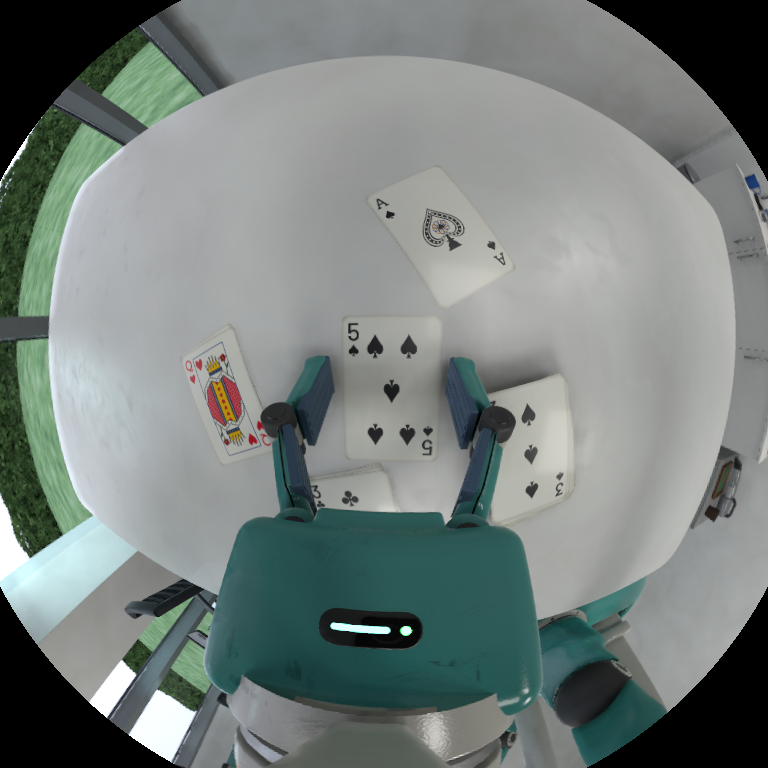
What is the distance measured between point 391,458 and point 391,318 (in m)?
0.084

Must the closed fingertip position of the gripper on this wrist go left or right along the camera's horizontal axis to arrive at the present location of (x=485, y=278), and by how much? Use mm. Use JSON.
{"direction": "right", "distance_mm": 58}

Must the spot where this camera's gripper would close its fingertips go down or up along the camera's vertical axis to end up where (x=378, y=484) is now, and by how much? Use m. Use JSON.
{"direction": "down", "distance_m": 0.064}

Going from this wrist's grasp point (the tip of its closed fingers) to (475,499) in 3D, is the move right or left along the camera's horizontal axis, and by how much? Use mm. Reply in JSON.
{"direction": "right", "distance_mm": 27}

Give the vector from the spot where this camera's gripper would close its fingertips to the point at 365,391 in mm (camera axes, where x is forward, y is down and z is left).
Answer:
(16, 4, 14)

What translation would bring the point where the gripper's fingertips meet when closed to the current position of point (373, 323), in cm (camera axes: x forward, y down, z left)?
(1.0, -3.5, 0.9)

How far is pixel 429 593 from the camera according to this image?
0.127ft

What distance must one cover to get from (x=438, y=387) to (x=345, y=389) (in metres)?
0.054

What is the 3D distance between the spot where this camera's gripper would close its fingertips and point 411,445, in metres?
0.044

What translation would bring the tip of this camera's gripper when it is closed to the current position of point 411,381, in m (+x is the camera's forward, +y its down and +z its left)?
(0.014, -0.002, -0.013)

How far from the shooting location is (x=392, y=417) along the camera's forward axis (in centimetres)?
15.4

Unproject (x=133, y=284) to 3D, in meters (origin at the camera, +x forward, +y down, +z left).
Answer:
(0.149, -0.091, 0.230)

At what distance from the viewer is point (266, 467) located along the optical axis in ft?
0.538

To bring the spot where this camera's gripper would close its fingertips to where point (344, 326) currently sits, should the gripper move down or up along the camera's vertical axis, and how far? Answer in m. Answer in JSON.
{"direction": "up", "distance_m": 0.034}

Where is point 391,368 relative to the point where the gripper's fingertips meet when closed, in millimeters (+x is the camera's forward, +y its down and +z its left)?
(13, -10, -2)

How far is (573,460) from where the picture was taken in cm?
14.2

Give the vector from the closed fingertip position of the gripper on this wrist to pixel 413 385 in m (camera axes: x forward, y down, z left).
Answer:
(0.014, 0.000, -0.014)

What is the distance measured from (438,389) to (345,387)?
54 millimetres

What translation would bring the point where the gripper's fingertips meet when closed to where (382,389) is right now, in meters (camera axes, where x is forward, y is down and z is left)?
(0.015, 0.002, 0.004)

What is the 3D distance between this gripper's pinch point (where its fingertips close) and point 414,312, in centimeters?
4.5
